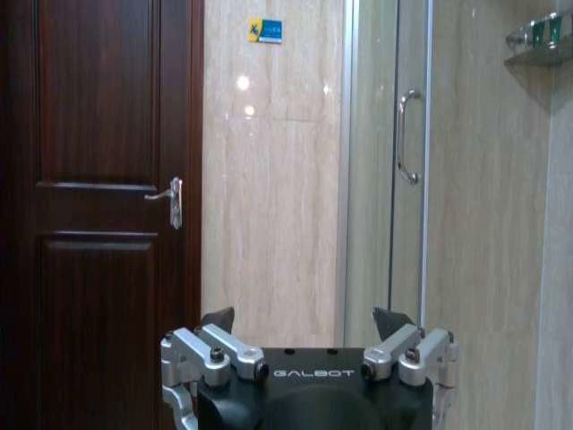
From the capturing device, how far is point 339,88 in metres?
1.118

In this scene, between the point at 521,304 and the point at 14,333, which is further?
the point at 521,304

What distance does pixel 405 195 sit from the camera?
28.22 inches

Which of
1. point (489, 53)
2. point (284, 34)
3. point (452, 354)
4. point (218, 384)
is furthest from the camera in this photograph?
point (489, 53)

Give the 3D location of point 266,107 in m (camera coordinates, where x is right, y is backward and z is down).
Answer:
(-0.077, -1.086, -0.312)

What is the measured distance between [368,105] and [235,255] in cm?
63.6

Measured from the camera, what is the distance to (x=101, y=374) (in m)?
1.147

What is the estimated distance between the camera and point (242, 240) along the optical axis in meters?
1.088

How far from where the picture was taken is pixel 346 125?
1103mm

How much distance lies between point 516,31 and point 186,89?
1.329 metres

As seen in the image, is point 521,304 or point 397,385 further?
point 521,304

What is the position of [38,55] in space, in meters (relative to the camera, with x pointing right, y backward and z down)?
(-0.922, -1.085, -0.459)

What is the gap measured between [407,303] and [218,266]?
2.178 ft

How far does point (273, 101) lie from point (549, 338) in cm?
130.1

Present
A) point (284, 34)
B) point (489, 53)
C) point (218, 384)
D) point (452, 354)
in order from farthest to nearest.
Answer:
point (489, 53) > point (284, 34) > point (452, 354) > point (218, 384)

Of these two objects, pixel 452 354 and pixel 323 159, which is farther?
pixel 323 159

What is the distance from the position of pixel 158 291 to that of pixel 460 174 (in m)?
1.285

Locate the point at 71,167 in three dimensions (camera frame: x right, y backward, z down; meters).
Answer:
(-0.823, -1.108, -0.148)

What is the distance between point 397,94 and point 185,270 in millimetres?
812

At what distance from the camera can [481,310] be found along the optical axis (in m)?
1.226

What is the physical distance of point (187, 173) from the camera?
104.5 centimetres

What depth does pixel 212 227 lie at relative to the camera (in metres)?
1.075

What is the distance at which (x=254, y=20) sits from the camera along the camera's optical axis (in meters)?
1.076
